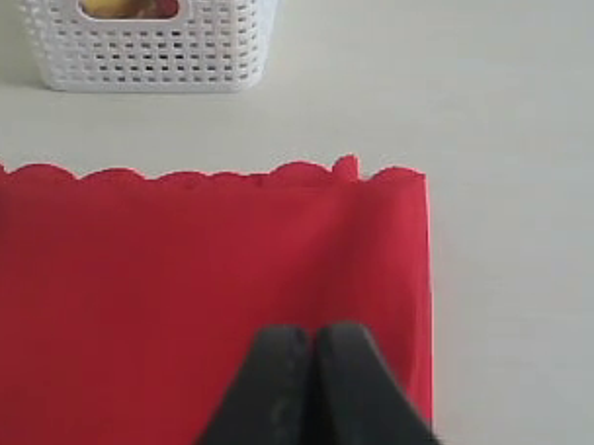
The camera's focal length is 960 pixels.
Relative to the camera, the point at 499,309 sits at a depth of 0.41m.
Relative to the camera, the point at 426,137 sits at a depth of 0.50m.
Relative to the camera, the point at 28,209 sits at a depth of 0.46m.
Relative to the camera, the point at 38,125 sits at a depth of 0.52m.
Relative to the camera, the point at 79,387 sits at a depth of 0.39m.
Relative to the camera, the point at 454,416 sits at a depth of 0.38m.
